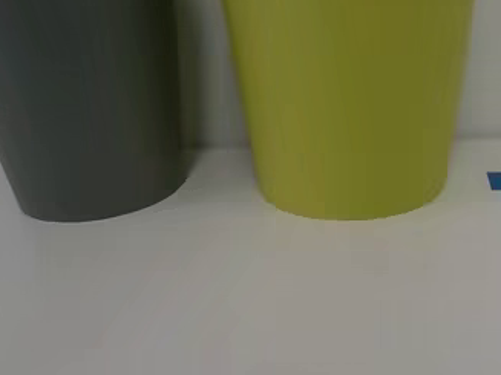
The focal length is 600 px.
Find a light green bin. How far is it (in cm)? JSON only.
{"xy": [350, 35], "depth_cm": 38.1}
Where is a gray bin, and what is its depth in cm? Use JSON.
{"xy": [63, 61], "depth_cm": 42.3}
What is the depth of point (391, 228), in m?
0.44
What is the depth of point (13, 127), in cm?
45.4
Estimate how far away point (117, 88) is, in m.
0.45
